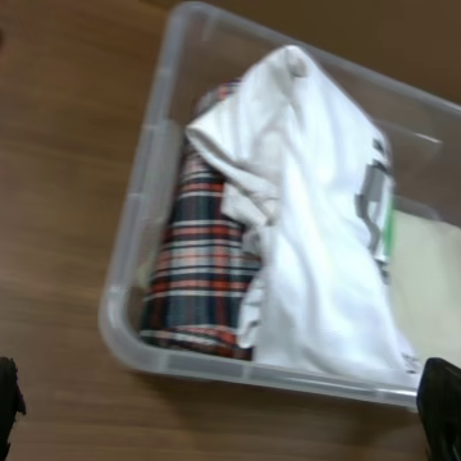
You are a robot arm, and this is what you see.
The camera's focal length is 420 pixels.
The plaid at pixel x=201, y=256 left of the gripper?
yes
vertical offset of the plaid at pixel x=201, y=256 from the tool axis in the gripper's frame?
6.4 cm down
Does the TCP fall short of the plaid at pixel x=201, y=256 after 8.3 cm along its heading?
yes
